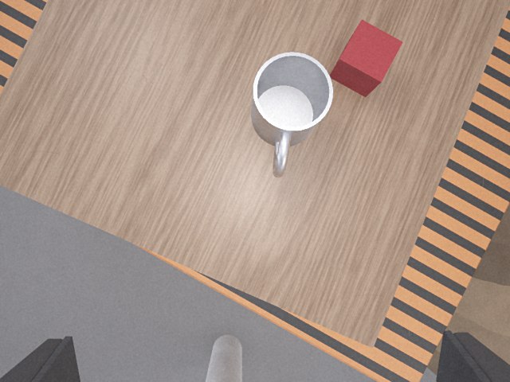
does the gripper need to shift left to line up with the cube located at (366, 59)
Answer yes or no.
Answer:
no
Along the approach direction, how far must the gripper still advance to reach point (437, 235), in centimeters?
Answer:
Something like 26.5cm.
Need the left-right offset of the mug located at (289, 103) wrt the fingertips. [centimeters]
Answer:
It comes to 3.6cm to the right.
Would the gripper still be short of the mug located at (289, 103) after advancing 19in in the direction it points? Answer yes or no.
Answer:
no
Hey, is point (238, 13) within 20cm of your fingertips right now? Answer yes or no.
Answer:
no
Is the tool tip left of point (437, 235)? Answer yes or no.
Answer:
yes
